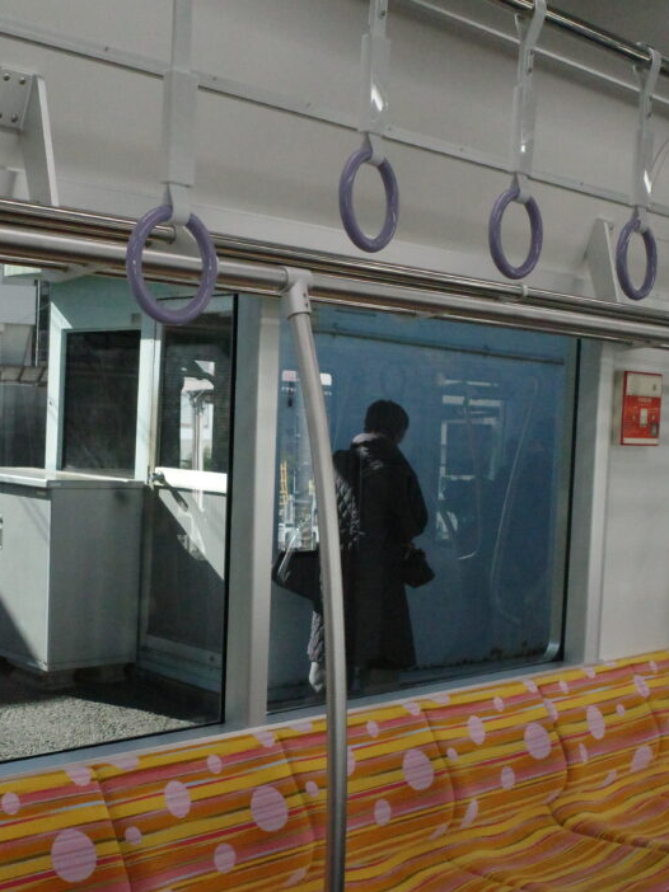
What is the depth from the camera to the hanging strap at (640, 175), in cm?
197.2
